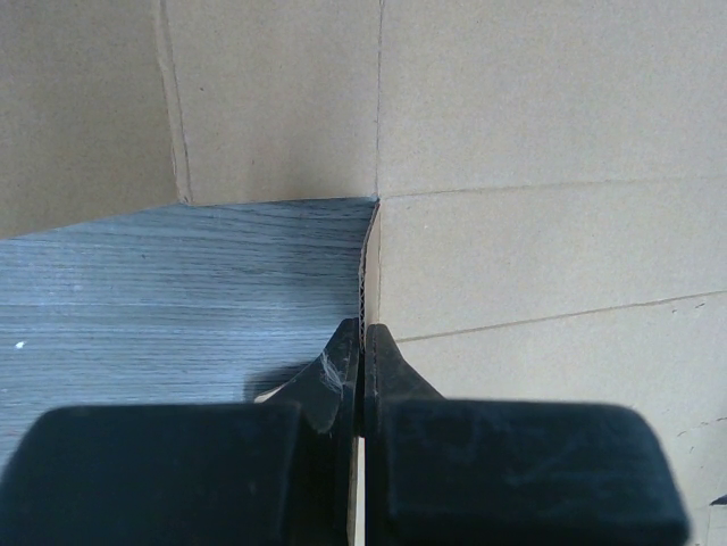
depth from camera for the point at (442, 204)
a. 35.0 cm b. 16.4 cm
b
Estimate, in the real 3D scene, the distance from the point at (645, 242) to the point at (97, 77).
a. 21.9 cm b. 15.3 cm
a
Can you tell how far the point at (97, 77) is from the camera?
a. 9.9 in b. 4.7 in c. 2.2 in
b
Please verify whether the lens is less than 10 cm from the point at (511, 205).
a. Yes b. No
b
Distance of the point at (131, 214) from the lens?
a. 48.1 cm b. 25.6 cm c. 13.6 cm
c
